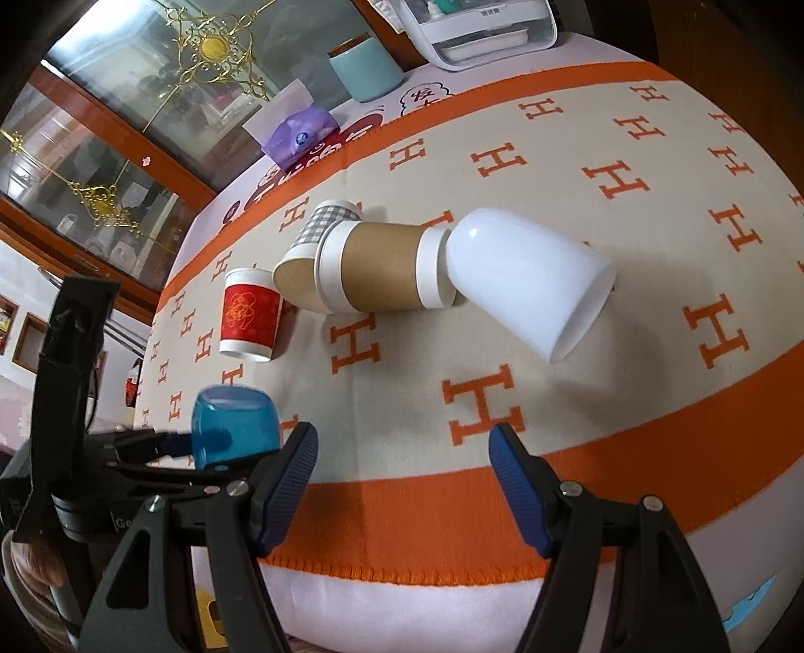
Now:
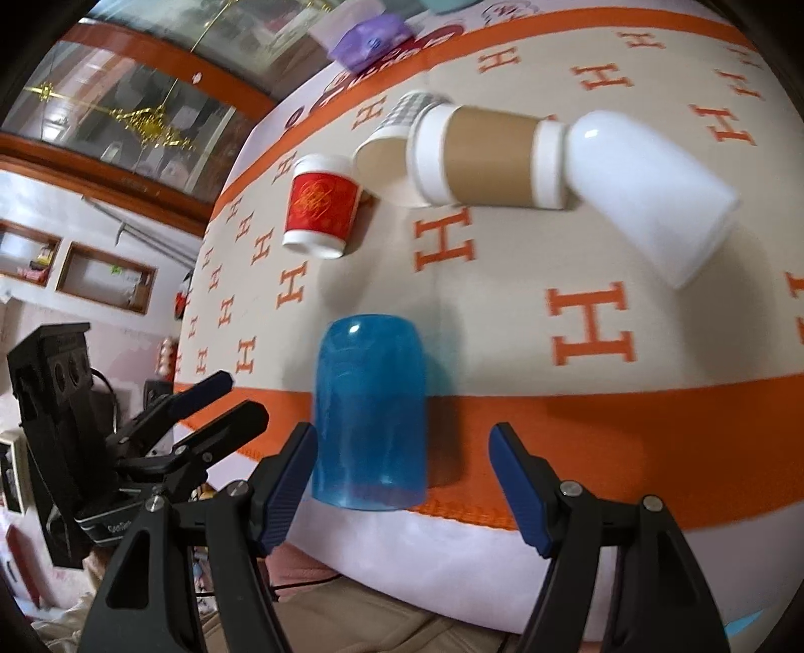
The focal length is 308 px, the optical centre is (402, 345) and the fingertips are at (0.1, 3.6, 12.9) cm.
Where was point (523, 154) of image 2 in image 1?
[410, 265]
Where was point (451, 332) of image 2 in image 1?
[364, 425]
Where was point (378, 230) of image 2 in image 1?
[300, 335]
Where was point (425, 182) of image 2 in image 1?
[330, 298]
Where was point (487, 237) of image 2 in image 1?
[389, 339]
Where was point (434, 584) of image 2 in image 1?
[389, 640]
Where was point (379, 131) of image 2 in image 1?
[292, 251]
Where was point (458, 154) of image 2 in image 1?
[355, 271]
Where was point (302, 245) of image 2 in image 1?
[235, 352]
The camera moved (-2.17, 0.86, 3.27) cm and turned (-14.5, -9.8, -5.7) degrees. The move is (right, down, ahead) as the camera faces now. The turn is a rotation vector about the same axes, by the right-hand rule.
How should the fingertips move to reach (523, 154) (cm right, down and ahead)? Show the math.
In image 1: (410, 265)
Lens distortion: too large to triangulate
Depth ≈ 12.2 cm
Right of the camera ≈ 6.0 cm
Down from the camera ≈ -9.4 cm
Offset = (right, down, depth) − fingertips = (6.0, -9.4, 12.2) − (0.1, 3.6, 12.9) = (5.9, -13.0, -0.7) cm
Would the fingertips close on that exact spot? no
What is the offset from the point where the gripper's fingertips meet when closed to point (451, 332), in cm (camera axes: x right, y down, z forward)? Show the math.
In image 1: (364, 425)
Lens distortion: small
Corrected for the turn = (364, 425) rotated by (14.5, 9.8, 5.7) degrees = (414, 344)
Disparity in x = 414 − 451 = -37 px
Pixels from centre = 414 − 402 = 12 px
Depth = (focal length × move right − pixels from centre × move ahead) / disparity = (308 × (-2.17) − 12 × 3.27) / (-37) = (-668.36 − 39.24) / (-37) = -707.6 / (-37) = 19.1 cm
Right of the camera = (x − centre x) × depth / focal length = (451 − 402) × 19.1 / 308 = 3.0 cm
Down from the camera = (y − centre y) × depth / focal length = (332 − 345) × 19.1 / 308 = -0.8 cm
Offset = (right, down, depth) − fingertips = (3.0, -0.8, 19.1) − (0.1, 3.6, 12.9) = (2.9, -4.4, 6.2) cm
Would the fingertips close on that exact spot? no
